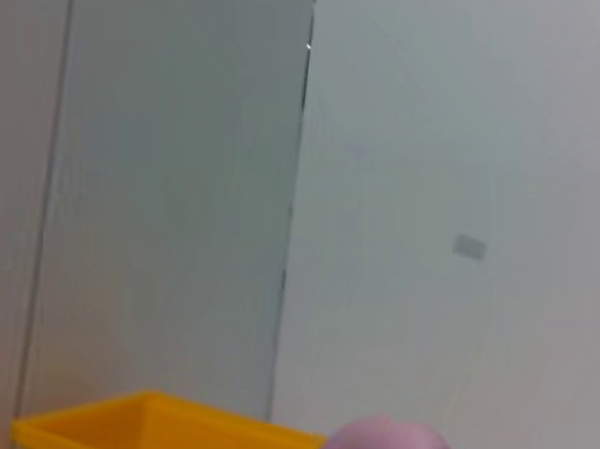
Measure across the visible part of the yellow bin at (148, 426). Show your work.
Physical size ≈ 17.8 cm
Edges: (13, 426), (278, 426)
Size in the image = 278 - 13 = 265 px
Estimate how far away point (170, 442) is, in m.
0.545
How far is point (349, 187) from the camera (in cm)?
82.4
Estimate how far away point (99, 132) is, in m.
0.535
